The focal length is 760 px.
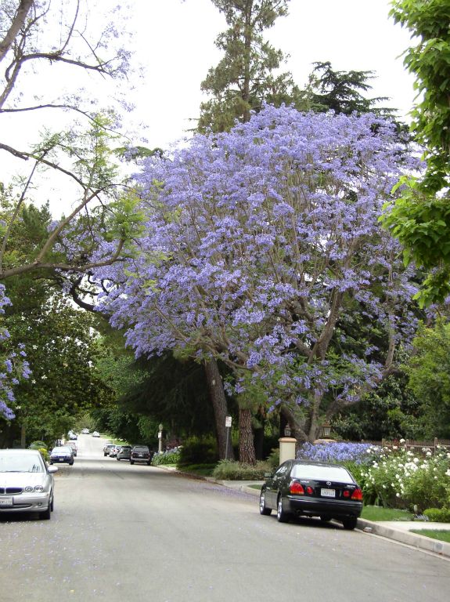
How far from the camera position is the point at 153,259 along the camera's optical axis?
59.4 feet

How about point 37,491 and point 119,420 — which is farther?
point 119,420

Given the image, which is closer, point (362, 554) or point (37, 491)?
point (362, 554)

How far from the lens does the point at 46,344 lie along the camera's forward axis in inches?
1601

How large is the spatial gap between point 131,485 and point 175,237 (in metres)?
10.0

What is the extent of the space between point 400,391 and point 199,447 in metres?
16.1

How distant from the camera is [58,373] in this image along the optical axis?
1614 inches

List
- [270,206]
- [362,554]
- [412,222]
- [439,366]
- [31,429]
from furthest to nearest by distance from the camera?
[31,429], [270,206], [439,366], [362,554], [412,222]

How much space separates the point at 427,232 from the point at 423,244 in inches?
9.1

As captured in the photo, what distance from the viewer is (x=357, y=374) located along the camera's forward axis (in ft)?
87.9

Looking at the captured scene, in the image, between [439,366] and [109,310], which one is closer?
[439,366]

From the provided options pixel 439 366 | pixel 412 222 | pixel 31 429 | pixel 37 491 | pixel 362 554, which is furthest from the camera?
pixel 31 429

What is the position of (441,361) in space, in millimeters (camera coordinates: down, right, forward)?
(1813, 6456, 22844)

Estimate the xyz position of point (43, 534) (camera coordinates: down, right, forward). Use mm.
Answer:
(3972, -3098, 13039)

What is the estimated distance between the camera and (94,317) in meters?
42.7

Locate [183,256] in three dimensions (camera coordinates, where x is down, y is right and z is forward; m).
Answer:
(-1.58, -1.48, 27.34)

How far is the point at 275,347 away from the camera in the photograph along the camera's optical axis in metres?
26.5

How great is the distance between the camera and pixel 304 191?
86.9 feet

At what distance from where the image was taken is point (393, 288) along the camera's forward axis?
27.0m

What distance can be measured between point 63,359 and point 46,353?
1.15 m

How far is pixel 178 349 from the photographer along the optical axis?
29.0 meters

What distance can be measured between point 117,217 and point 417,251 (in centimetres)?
773

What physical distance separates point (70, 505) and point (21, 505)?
14.7 ft
